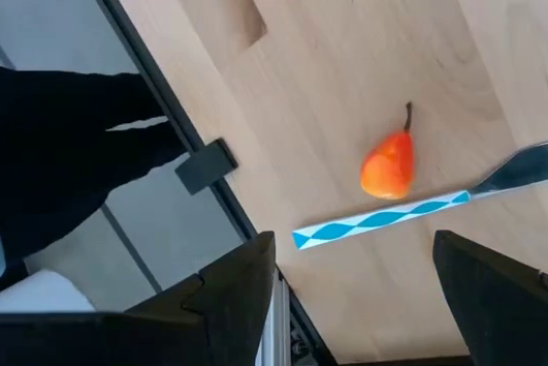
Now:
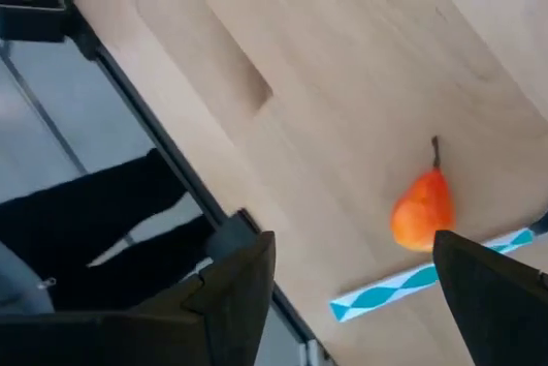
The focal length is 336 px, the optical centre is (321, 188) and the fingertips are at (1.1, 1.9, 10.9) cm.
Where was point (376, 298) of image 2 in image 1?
[334, 232]
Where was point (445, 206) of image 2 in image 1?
[408, 164]
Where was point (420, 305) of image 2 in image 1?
[370, 242]
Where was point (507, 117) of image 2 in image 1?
[471, 96]
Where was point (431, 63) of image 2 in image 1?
[420, 37]
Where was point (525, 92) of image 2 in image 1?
[490, 78]
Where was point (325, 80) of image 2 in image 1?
[321, 31]
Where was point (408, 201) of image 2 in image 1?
[378, 155]
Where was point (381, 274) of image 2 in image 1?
[342, 212]
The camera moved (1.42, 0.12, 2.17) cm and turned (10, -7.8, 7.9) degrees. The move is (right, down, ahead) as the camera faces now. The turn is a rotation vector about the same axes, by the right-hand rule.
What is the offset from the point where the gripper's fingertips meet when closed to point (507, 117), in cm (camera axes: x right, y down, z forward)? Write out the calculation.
In image 1: (471, 96)
Lens distortion: small
Without the rotation = (471, 96) rotated by (-10, 7.8, -7.9) degrees = (512, 129)
Shift in y = 129 − 117 = 12 px
Pixels from centre = 129 − 188 = -59 px
Depth = (focal length × move down − pixels from centre × move ahead) / shift = (336 × 0.12 − (-59) × 2.17) / 12 = (40.32 − (-128.03)) / 12 = 168.35 / 12 = 14.0 cm
Right of the camera = (x − centre x) × depth / focal length = (507 − 321) × 14.0 / 336 = 7.8 cm
Down from the camera = (y − centre y) × depth / focal length = (117 − 188) × 14.0 / 336 = -3.0 cm
Offset = (right, down, depth) − fingertips = (7.8, -3.0, 14.0) − (1.1, 1.9, 10.9) = (6.7, -4.9, 3.1) cm
Between the fingers? no
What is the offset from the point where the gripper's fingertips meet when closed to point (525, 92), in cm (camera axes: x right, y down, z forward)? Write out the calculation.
In image 1: (490, 78)
Lens distortion: small
Without the rotation = (490, 78) rotated by (-10, 7.8, -7.9) degrees = (528, 108)
Shift in y = 108 − 92 = 16 px
Pixels from centre = 108 − 188 = -80 px
Depth = (focal length × move down − pixels from centre × move ahead) / shift = (336 × 0.12 − (-80) × 2.17) / 16 = (40.32 − (-173.6)) / 16 = 213.92 / 16 = 13.4 cm
Right of the camera = (x − centre x) × depth / focal length = (525 − 321) × 13.4 / 336 = 8.1 cm
Down from the camera = (y − centre y) × depth / focal length = (92 − 188) × 13.4 / 336 = -3.8 cm
Offset = (right, down, depth) − fingertips = (8.1, -3.8, 13.4) − (1.1, 1.9, 10.9) = (7.0, -5.7, 2.5) cm
Between the fingers? no
